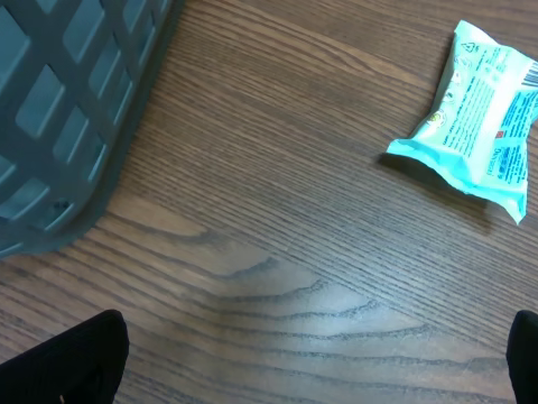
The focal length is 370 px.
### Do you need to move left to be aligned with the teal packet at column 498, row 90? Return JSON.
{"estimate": false}

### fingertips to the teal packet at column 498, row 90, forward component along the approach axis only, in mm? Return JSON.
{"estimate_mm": 166}

